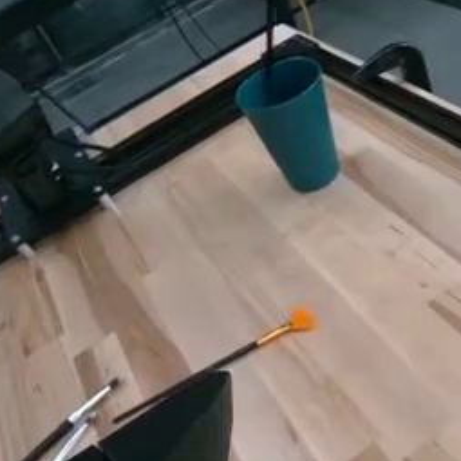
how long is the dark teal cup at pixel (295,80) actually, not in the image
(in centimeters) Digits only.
12.1

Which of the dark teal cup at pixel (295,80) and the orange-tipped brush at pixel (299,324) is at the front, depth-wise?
orange-tipped brush

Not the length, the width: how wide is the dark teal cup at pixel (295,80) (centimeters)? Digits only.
6.6

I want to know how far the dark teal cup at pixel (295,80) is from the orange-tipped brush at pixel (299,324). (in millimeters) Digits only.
242

